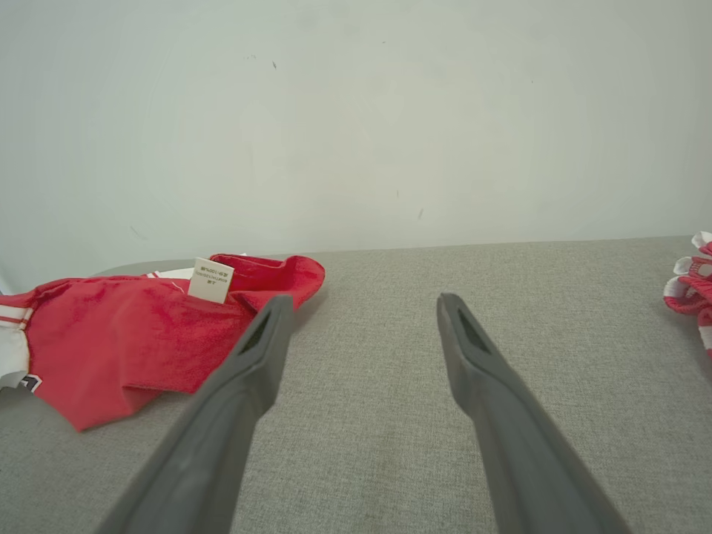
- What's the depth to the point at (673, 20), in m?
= 0.372
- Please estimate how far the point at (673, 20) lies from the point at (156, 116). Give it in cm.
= 72.0
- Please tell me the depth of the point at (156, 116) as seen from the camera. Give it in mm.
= 604
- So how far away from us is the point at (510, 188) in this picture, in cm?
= 50.9
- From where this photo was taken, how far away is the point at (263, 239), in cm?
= 66.5
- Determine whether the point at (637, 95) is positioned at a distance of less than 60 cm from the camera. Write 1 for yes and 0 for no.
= 1
